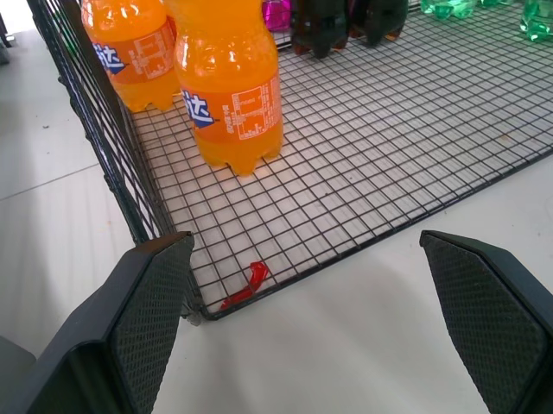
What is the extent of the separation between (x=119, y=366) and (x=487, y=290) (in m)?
0.08

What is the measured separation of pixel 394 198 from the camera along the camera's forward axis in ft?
0.73

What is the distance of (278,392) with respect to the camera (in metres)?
0.15

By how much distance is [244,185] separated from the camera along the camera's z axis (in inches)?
9.49

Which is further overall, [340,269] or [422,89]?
[422,89]

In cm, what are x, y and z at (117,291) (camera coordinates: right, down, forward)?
(-3.1, 1.7, 6.7)

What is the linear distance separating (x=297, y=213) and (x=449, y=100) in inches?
7.01

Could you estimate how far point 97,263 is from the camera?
20.6cm

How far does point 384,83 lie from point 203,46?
0.631ft

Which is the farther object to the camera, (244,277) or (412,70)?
(412,70)

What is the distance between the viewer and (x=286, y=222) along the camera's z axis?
0.22 meters

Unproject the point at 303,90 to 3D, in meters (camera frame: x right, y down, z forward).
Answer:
(0.026, -0.111, 0.318)

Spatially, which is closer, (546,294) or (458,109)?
(546,294)

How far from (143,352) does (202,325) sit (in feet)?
0.37

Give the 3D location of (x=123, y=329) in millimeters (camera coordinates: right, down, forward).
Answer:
(-28, 22, 61)

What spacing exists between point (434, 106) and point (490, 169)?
0.08m

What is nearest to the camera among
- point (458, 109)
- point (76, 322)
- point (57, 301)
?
point (76, 322)

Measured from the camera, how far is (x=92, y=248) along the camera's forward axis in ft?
0.70

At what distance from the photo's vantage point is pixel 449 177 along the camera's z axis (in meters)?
0.23

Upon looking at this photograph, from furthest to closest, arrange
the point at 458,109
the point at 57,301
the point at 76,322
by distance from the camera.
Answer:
the point at 458,109 > the point at 57,301 > the point at 76,322

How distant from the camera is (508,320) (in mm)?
67

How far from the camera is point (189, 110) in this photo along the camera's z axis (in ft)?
0.72

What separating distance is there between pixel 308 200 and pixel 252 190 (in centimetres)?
4.0
